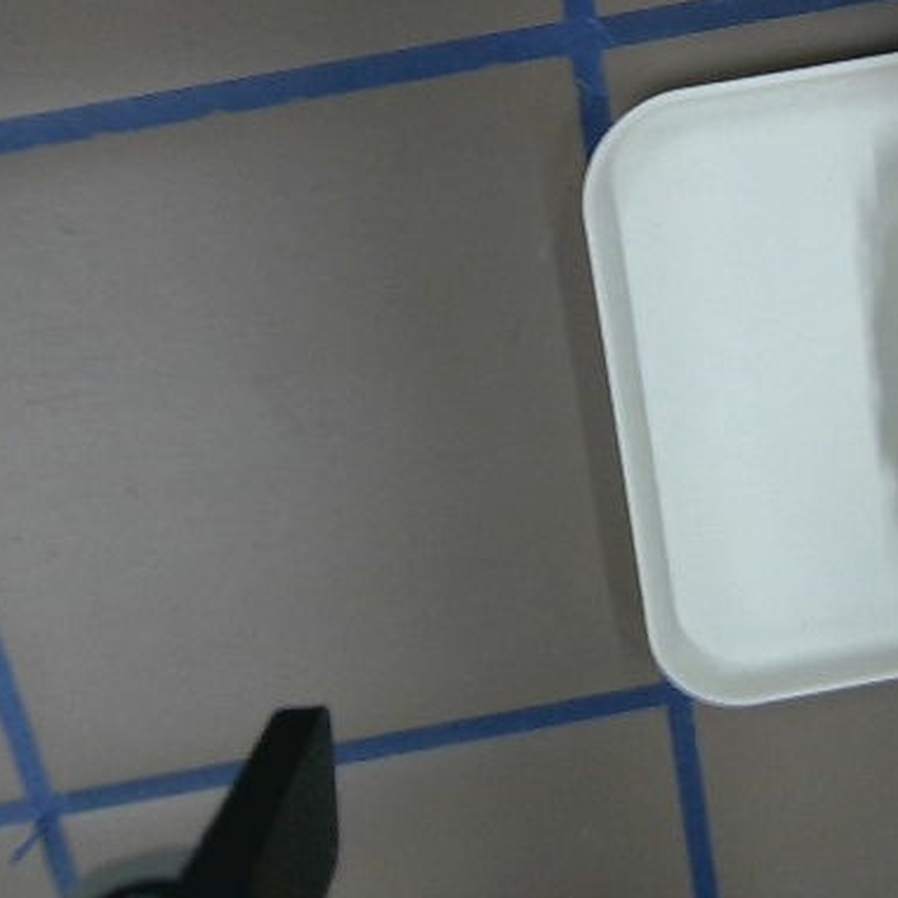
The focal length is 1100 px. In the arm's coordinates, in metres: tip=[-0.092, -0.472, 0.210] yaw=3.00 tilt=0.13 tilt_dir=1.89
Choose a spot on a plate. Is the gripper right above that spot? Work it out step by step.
Plate: at (757, 208)
Where the gripper would land: (574, 358)
Gap right in the image ~ 0.062 m
Gap up in the image ~ 0.049 m
Image right, in the arm's axes = (cos(yaw), sin(yaw)) = (cos(3.00), sin(3.00)) = (-0.990, 0.141)
Image up, in the arm's axes = (-sin(yaw), cos(yaw)) = (-0.141, -0.990)
Move = gap right * image right + gap up * image up = 0.062 * (-0.990, 0.141) + 0.049 * (-0.141, -0.990) = (-0.068, -0.040) m
Target = tip + move = (-0.092, -0.472) + (-0.068, -0.040) = (-0.160, -0.512) m
Length of the move = sqrt((-0.068)**2 + (-0.040)**2) = 0.079 m
Lined up (within 0.02 m)? 0.079 >= 0.02, so no
